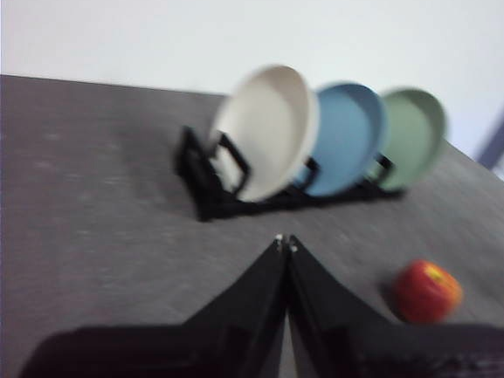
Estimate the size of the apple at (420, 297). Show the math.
Physical size ≈ 7.5 cm
Endpoints: (403, 315), (447, 271)
Size in pixels = √((447 - 403)² + (315 - 271)²) = 62 px
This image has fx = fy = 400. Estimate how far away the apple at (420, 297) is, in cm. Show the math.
Depth = focal length · physical size / size in pixels = 400 · 7.5 / 62 = 48.4 cm
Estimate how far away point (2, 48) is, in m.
0.642
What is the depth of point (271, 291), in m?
0.094
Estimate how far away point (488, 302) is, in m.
0.569
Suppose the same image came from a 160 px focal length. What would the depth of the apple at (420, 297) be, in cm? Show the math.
Depth = focal length · physical size / size in pixels = 160 · 7.5 / 62 = 19.4 cm
